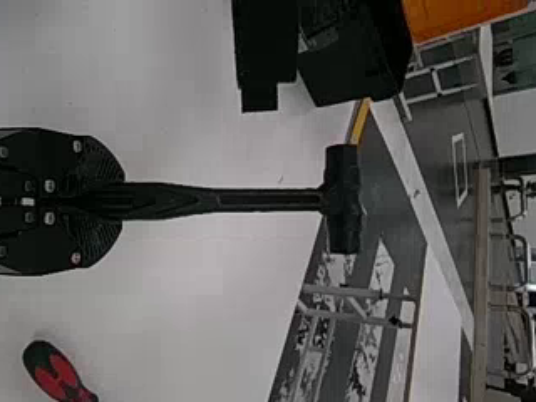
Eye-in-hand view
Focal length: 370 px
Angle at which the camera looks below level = 36°
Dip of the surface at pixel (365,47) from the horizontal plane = 85°
